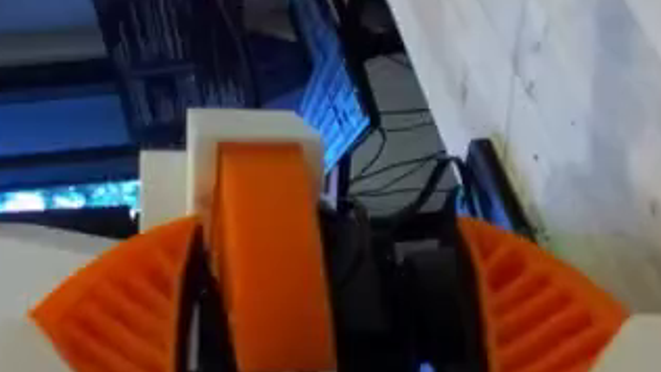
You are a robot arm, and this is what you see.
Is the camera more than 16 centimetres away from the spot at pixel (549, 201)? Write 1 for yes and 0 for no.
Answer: 1
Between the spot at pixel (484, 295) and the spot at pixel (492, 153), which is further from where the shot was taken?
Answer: The spot at pixel (492, 153)
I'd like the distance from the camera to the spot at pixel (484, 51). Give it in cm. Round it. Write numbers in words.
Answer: Forty-five centimetres
